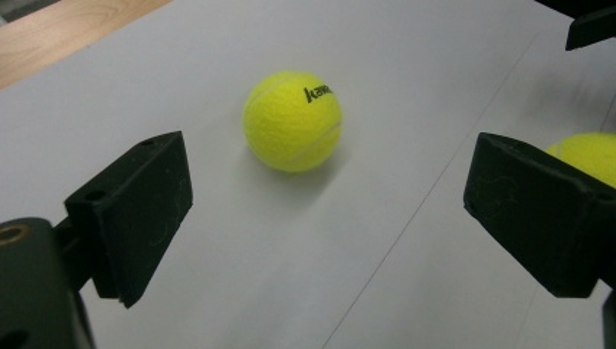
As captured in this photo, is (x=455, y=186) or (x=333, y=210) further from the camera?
(x=455, y=186)

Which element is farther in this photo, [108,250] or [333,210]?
[333,210]

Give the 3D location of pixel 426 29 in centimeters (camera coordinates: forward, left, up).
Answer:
(33.0, -12.5, 15.2)

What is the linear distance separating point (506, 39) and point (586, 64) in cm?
8.6

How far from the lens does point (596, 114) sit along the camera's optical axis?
0.298 metres

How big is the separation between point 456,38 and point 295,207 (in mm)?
259

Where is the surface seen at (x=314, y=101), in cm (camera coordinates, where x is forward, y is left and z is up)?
(18.6, -0.4, 4.3)

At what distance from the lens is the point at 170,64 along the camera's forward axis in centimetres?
27.0

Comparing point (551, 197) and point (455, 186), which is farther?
point (455, 186)

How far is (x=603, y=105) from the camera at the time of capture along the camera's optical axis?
303 mm

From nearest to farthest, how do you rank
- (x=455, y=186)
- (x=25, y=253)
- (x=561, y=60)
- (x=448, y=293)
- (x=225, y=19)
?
(x=25, y=253) → (x=448, y=293) → (x=455, y=186) → (x=225, y=19) → (x=561, y=60)

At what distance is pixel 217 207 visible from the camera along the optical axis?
21.1 cm

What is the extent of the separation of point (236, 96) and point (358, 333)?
0.195 m

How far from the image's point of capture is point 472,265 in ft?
0.699

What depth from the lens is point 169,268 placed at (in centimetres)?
18.9

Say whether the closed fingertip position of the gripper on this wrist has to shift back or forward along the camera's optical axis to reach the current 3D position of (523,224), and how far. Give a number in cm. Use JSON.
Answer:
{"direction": "back", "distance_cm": 3.1}

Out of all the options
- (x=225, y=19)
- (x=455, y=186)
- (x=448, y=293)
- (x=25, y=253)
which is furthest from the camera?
(x=225, y=19)

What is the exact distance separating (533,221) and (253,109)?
0.505 ft

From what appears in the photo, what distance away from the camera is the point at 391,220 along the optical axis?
22.2 centimetres

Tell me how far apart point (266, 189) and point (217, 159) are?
43 mm

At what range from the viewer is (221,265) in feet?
0.635

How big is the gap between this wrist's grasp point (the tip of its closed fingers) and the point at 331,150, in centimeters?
10.1

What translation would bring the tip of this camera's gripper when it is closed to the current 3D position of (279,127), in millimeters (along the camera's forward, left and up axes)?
(76, 21, 23)

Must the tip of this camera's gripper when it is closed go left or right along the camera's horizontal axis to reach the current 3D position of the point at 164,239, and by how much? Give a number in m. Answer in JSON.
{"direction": "left", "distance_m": 0.042}

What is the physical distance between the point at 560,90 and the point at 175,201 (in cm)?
37.2

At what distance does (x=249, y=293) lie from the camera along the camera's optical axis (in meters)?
0.188

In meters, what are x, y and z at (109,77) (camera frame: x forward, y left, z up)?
(0.258, 0.163, 0.080)
